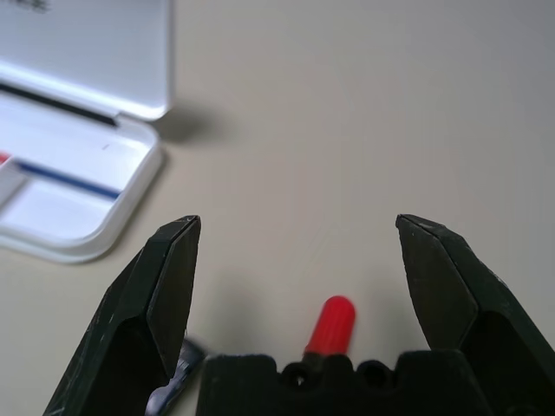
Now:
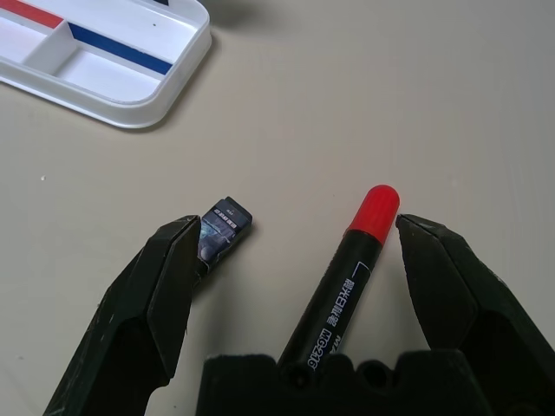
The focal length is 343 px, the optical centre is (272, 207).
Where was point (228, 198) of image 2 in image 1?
hidden
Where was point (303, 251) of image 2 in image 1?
hidden
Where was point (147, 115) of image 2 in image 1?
[95, 247]
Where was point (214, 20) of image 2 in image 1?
[166, 137]
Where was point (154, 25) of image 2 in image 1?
[105, 149]
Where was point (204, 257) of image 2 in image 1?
[154, 410]
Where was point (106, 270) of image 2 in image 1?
out of view
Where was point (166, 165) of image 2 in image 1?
hidden
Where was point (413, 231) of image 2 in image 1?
on the gripper
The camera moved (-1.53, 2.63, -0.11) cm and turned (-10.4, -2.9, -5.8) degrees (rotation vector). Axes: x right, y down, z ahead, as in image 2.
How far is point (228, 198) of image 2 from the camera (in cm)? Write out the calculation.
In image 1: hidden, so can't triangulate
Depth ≈ 15.4 cm
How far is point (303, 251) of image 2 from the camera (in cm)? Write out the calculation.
In image 1: hidden, so can't triangulate
Depth ≈ 16.2 cm
